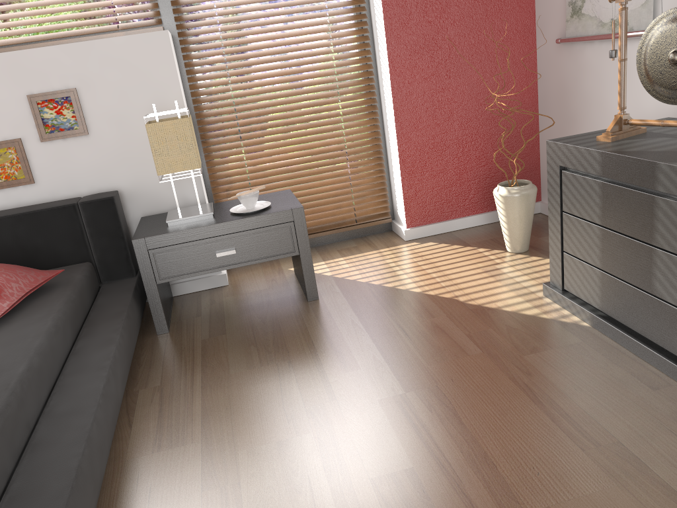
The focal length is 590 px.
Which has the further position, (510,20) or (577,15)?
(510,20)

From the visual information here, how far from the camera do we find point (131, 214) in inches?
107

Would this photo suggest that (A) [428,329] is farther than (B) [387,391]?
Yes

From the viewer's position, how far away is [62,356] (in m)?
1.90

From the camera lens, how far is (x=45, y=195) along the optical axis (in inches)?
103

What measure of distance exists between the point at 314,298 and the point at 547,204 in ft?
4.85

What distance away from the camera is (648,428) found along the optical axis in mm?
1484

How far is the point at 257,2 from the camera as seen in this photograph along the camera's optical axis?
2.83 metres

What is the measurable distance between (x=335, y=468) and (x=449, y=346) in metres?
0.68

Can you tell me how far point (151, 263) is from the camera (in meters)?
2.37

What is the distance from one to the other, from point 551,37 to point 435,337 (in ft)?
5.64

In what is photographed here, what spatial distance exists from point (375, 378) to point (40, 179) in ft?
5.79

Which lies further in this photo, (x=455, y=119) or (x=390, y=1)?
(x=455, y=119)

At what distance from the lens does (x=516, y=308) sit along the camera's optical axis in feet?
7.29

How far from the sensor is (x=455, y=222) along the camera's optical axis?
3.19 m

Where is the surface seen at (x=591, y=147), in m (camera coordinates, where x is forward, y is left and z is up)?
(1.87, -0.81, 0.34)

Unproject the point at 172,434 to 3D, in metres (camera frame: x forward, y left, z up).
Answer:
(1.76, 0.50, -0.54)

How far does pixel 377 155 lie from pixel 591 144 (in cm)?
143

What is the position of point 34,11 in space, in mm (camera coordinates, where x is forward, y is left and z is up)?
(2657, 1380, 1098)

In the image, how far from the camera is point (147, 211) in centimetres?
274

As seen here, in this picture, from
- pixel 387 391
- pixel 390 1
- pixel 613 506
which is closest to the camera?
pixel 613 506

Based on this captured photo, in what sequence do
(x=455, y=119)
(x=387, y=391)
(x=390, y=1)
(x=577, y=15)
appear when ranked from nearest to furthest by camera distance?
(x=387, y=391), (x=577, y=15), (x=390, y=1), (x=455, y=119)

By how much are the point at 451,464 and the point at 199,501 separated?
0.64m
